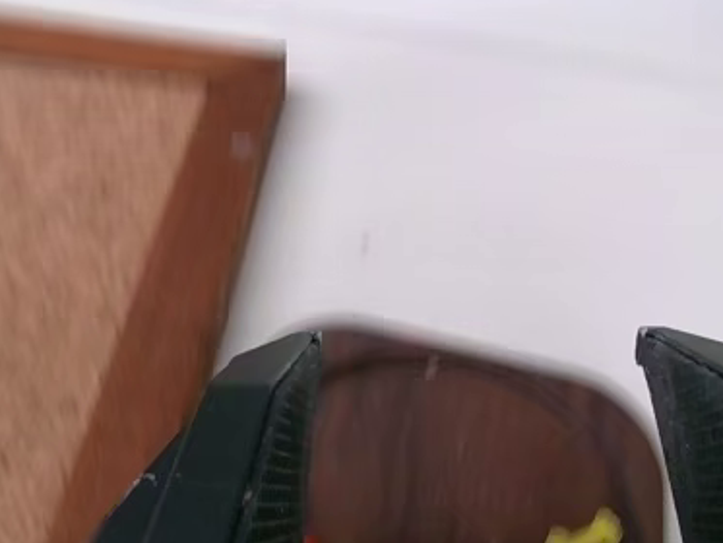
- In this picture, how far from the camera is the tray at pixel x=454, y=481?
- 159 millimeters.
- Give me the depth of the spot at pixel x=86, y=305.
- 175 millimeters.
- Any idea how far the tray at pixel x=454, y=481 is from the spot at pixel x=86, y=305?
- 91 millimeters.
- Which one's further back, the spot at pixel x=609, y=483 or the spot at pixel x=154, y=165?
- The spot at pixel x=154, y=165.
- Please report the distance between the lens and the spot at pixel x=163, y=227.
- 191 millimeters.
